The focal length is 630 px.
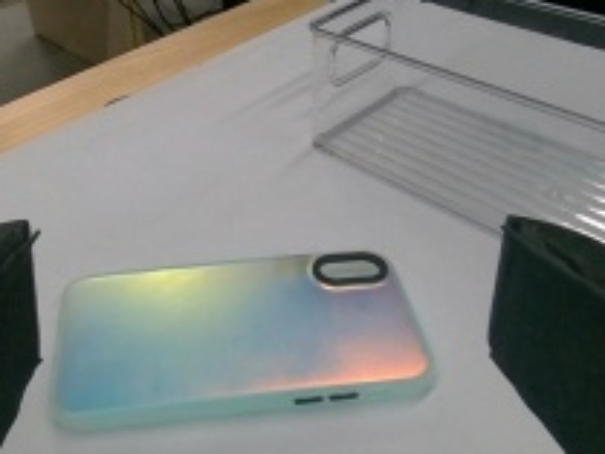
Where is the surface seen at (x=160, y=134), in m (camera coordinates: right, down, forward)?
(-0.089, -0.058, 0.383)

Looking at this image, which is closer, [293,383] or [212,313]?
[293,383]

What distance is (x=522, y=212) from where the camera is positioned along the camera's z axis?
32.9 centimetres

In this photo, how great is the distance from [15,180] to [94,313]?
128 mm

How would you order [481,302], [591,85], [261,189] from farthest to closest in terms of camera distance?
[591,85] > [261,189] > [481,302]

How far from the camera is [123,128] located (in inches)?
15.31

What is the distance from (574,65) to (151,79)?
0.297 meters

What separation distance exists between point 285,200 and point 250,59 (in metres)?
0.170

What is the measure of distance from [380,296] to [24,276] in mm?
203

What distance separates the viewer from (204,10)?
2.011 m

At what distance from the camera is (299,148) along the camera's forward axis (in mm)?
373

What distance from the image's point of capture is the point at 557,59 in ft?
1.495

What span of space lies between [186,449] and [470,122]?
0.257 metres

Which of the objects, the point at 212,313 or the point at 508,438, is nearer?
the point at 508,438

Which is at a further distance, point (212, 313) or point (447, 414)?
point (212, 313)

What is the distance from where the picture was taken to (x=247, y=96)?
1.374 feet

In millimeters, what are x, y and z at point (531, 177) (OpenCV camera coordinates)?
(117, -26, 349)

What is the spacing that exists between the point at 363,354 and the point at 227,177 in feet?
0.465

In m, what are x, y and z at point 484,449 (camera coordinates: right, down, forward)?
(0.062, 0.077, 0.230)

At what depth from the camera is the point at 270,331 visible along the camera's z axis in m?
0.258

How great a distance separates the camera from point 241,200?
334 mm

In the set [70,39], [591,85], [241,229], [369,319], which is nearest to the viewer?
[369,319]

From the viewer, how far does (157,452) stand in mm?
222
